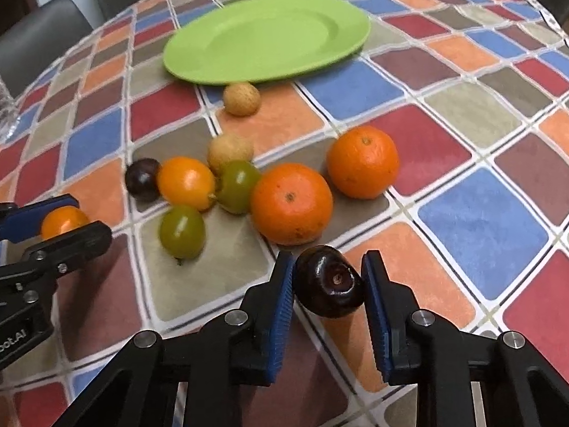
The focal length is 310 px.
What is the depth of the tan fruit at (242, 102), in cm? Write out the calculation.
Actual size ≈ 2.5 cm
Edges: (242, 82), (242, 116)
Size in the image = 116 - 82 = 34 px
Depth = focal length · actual size / size in the image = 310 · 2.5 / 34 = 22.8 cm
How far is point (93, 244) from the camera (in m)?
0.121
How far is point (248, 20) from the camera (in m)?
0.342
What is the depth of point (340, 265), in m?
0.105
